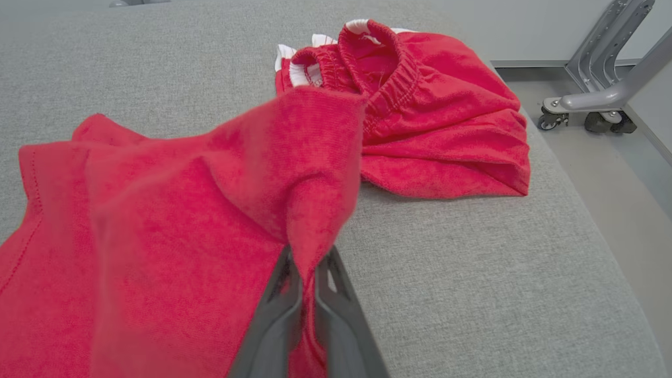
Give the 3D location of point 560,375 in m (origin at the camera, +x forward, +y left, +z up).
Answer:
(0.180, -0.121, -0.101)

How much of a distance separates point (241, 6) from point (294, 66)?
155 mm

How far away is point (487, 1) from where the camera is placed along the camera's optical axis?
2.243ft

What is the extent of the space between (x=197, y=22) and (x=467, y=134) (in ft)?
0.903

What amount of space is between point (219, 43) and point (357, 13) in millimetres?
153

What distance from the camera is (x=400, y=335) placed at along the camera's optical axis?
178 mm

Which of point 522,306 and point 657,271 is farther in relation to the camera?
point 657,271

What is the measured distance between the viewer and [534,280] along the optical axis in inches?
8.18

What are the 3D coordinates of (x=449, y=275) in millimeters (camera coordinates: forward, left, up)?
(200, -67, -52)

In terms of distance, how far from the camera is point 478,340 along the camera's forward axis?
184mm

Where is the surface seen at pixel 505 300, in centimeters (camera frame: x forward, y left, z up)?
(19.8, -9.9, -6.6)

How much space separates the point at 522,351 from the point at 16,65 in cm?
43.9

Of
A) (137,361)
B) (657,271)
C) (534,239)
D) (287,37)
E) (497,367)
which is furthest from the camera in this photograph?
(657,271)

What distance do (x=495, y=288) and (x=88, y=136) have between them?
25.8 centimetres

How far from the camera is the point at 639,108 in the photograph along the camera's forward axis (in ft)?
2.488

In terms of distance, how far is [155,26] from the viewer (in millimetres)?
302

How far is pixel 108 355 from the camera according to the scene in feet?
0.393

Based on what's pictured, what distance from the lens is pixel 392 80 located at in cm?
19.0

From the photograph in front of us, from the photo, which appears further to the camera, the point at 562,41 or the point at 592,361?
the point at 562,41

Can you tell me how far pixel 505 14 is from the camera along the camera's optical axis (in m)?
0.720

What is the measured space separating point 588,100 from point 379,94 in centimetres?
81.8

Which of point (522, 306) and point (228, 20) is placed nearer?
point (522, 306)

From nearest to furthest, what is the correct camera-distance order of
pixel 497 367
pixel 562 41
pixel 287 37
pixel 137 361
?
pixel 137 361 → pixel 497 367 → pixel 287 37 → pixel 562 41
